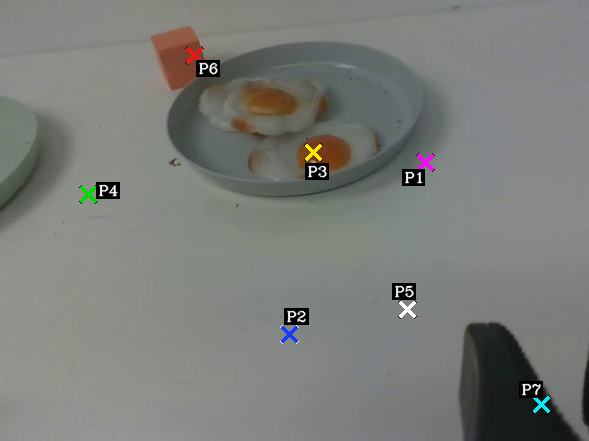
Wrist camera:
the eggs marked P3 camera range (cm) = 38.2
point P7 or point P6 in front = point P7
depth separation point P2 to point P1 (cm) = 8.7
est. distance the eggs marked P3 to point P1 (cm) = 7.7
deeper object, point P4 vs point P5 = point P4
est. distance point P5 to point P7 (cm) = 21.2
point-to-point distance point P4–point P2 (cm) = 19.4
